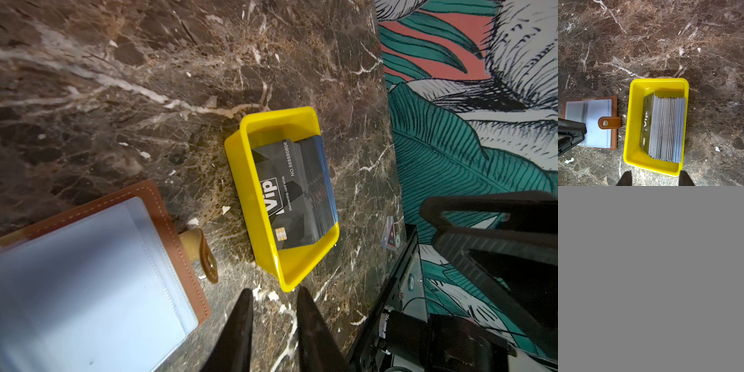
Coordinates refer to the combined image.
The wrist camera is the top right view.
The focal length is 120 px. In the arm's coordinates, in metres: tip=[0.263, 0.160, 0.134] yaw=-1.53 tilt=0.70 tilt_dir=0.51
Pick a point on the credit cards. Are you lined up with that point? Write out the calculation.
Credit cards: pixel (666, 127)
Where the gripper would land, going straight down: (673, 155)
Error right in the image ~ -0.011 m
Error up in the image ~ 0.035 m
Image right, in the arm's axes = (cos(yaw), sin(yaw)) = (cos(-1.53), sin(-1.53)) = (0.041, -0.999)
Image up, in the arm's axes = (-sin(yaw), cos(yaw)) = (0.999, 0.041)
Move = error right * image right + error up * image up = -0.011 * (0.041, -0.999) + 0.035 * (0.999, 0.041) = (0.035, 0.012) m
New position = tip + move = (0.263, 0.160) + (0.035, 0.012) = (0.298, 0.172) m
Distance to move = sqrt(0.035**2 + 0.012**2) = 0.037 m
Lined up (within 0.02 m)? 0.037 >= 0.02, so no
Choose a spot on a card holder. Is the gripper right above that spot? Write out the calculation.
Card holder: pixel (596, 134)
Where the gripper would land, going straight down: (673, 155)
Error right in the image ~ -0.174 m
Error up in the image ~ 0.022 m
Image right, in the arm's axes = (cos(yaw), sin(yaw)) = (cos(-1.53), sin(-1.53)) = (0.041, -0.999)
Image up, in the arm's axes = (-sin(yaw), cos(yaw)) = (0.999, 0.041)
Move = error right * image right + error up * image up = -0.174 * (0.041, -0.999) + 0.022 * (0.999, 0.041) = (0.015, 0.175) m
New position = tip + move = (0.263, 0.160) + (0.015, 0.175) = (0.278, 0.335) m
Distance to move = sqrt(0.015**2 + 0.175**2) = 0.176 m
Lined up (within 0.02 m)? 0.176 >= 0.02, so no
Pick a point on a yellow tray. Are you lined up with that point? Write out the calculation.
Yellow tray: pixel (632, 127)
Where the gripper would land, going straight down: (673, 155)
Error right in the image ~ -0.073 m
Error up in the image ~ 0.036 m
Image right, in the arm's axes = (cos(yaw), sin(yaw)) = (cos(-1.53), sin(-1.53)) = (0.041, -0.999)
Image up, in the arm's axes = (-sin(yaw), cos(yaw)) = (0.999, 0.041)
Move = error right * image right + error up * image up = -0.073 * (0.041, -0.999) + 0.036 * (0.999, 0.041) = (0.033, 0.074) m
New position = tip + move = (0.263, 0.160) + (0.033, 0.074) = (0.296, 0.234) m
Distance to move = sqrt(0.033**2 + 0.074**2) = 0.081 m
Lined up (within 0.02 m)? 0.081 >= 0.02, so no
